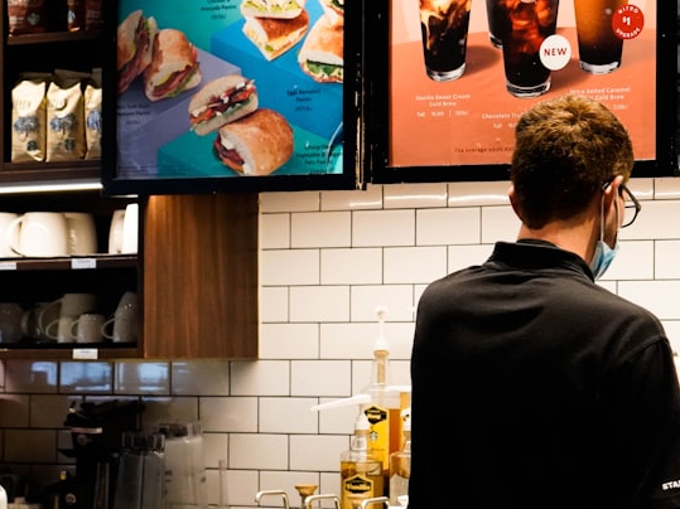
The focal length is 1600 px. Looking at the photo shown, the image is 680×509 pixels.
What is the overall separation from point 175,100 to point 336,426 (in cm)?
100

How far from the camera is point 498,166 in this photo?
399 centimetres

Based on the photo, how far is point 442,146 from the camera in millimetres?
4070

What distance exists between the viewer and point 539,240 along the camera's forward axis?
2.65 m

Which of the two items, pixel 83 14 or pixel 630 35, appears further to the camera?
pixel 83 14

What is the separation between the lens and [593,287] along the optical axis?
2.56m

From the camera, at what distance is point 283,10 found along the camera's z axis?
424 cm

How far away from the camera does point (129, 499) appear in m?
4.53

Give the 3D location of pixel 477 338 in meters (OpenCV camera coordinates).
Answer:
(0.22, 0.14, 2.57)

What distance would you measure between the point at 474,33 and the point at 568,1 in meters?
0.25

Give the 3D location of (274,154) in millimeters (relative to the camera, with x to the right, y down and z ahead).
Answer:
(-173, -264, 4223)

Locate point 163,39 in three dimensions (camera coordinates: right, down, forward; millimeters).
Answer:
(-482, -586, 4388)

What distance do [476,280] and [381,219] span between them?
71.1 inches

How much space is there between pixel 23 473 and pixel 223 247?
41.6 inches

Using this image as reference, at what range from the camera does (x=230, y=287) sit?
452 centimetres

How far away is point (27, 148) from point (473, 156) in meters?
1.34

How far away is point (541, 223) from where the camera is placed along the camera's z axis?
2.65 metres

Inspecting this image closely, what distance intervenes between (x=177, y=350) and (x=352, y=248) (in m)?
0.56

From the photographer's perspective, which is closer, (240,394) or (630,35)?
(630,35)

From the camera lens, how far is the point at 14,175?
15.0 ft
